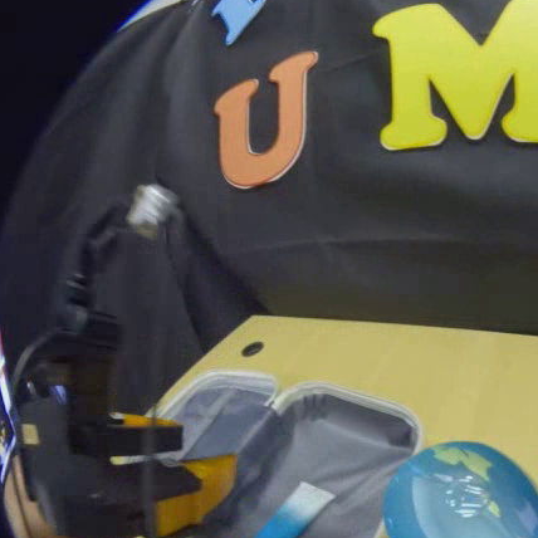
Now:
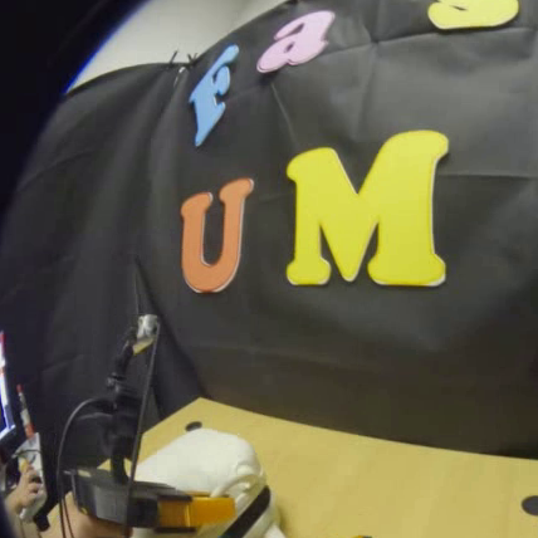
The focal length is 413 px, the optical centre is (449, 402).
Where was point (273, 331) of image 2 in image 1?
[362, 209]
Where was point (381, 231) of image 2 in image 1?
[518, 84]
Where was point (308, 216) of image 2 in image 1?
[410, 72]
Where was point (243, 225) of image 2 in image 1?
[307, 99]
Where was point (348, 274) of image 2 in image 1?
[473, 132]
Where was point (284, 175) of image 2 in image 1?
[368, 34]
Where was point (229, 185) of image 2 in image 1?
[281, 64]
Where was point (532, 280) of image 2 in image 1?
out of view
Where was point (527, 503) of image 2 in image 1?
out of view
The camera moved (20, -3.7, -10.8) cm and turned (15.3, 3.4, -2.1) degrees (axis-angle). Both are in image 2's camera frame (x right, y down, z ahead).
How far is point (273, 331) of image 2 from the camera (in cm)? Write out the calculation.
Match in image 1: (362, 209)
Lens distortion: too large to triangulate
Depth ≈ 83.5 cm
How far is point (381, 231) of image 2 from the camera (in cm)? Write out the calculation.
Match in image 1: (518, 84)
Lens distortion: too large to triangulate
Depth ≈ 66.5 cm
